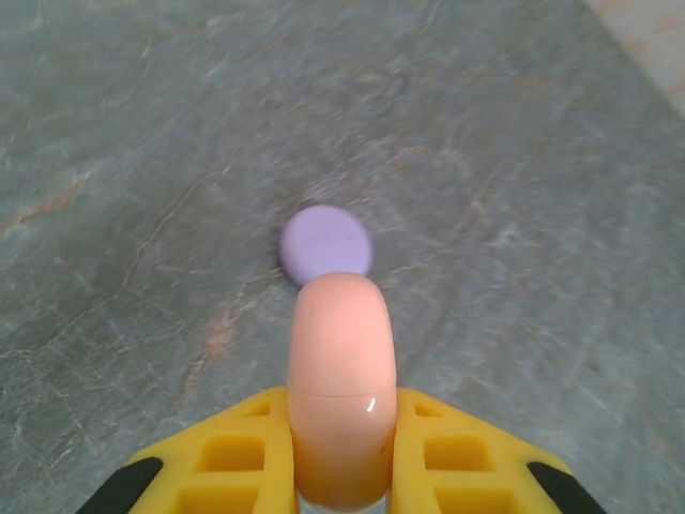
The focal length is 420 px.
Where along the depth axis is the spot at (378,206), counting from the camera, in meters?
0.264m

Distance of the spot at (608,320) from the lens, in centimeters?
29.7cm

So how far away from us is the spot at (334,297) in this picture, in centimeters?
8.1cm

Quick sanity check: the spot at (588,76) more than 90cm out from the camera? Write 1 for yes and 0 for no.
0

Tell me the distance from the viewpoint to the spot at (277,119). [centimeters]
26.4cm

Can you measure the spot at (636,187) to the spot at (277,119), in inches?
13.0in

